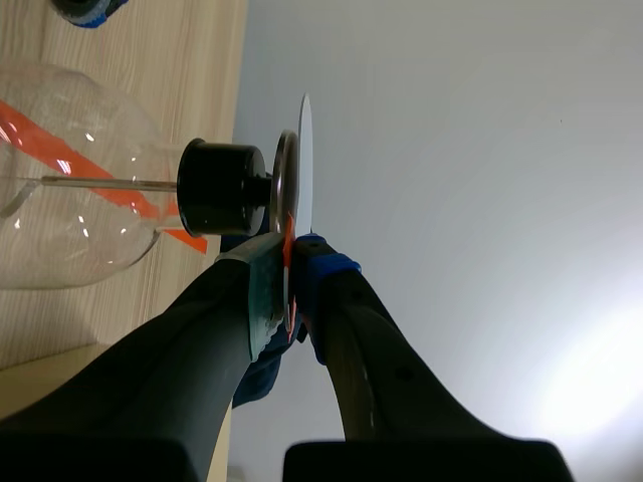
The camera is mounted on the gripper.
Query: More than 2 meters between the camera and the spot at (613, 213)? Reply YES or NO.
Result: NO
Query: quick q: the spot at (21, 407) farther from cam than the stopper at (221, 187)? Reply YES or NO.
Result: YES
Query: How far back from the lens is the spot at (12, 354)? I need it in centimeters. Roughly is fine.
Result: 22 centimeters or so.
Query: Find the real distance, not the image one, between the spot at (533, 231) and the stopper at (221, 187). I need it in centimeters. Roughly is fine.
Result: Roughly 112 centimeters.
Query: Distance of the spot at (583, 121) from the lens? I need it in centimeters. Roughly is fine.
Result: Estimated at 93 centimeters.
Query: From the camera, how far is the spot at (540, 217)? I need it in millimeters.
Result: Depth: 1061 millimeters.
